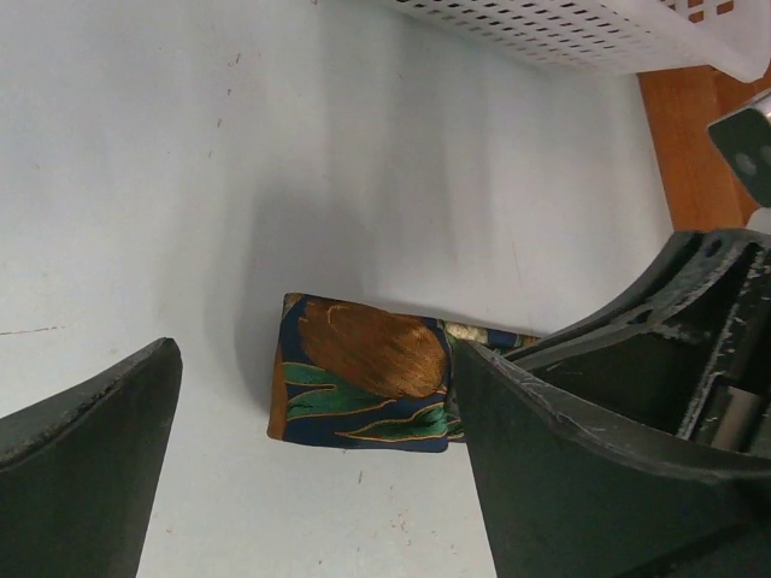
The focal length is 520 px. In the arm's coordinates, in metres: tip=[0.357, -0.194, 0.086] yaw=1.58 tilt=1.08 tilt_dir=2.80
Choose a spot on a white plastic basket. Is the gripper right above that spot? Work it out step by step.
White plastic basket: at (566, 35)
Where the gripper would land: (211, 347)
Gap right in the picture ≈ 0.175 m
Gap up in the picture ≈ 0.165 m
Picture right, in the arm's axes = (cos(yaw), sin(yaw)) = (cos(1.58), sin(1.58)) = (-0.009, 1.000)
Picture up, in the arm's axes = (-sin(yaw), cos(yaw)) = (-1.000, -0.009)
Move = gap right × picture right + gap up × picture up = 0.175 × (-0.009, 1.000) + 0.165 × (-1.000, -0.009) = (-0.167, 0.174) m
Goal = tip + move = (0.357, -0.194) + (-0.167, 0.174) = (0.190, -0.020) m
Length of the move = √((-0.167)² + 0.174²) = 0.241 m
Lined up (within 0.02 m)? 0.241 ≥ 0.02, so no
